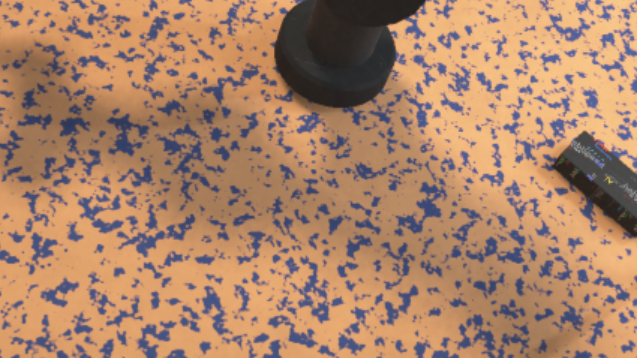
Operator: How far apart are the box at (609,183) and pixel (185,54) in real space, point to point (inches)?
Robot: 16.6 in
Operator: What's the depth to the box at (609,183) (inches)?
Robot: 41.4 in
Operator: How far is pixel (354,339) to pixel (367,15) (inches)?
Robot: 10.9 in
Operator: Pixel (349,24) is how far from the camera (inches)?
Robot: 38.7 in
